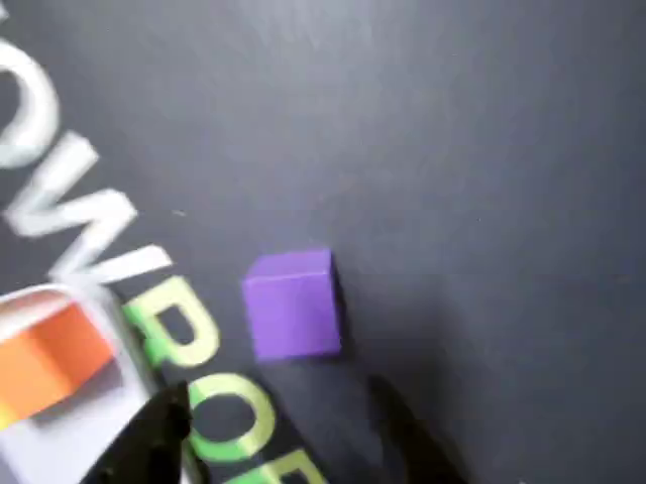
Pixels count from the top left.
### How much distance separates the camera from the spot at pixel column 313, row 45? I need it in millimetres. Digits only.
98

### I want to know how far the spot at pixel column 85, row 272 is from the camera. I need it in millimetres. Digits only.
118

### camera to the spot at pixel column 531, row 125 distance pls
I need it in millimetres. Digits only.
102

### Is it the spot at pixel column 208, row 391 or the spot at pixel column 307, row 347 that's closer to the camera?
spot at pixel column 307, row 347

### Along the viewing direction, how far away is the spot at pixel column 624, row 340? I need it in millimetres. Digits only.
118

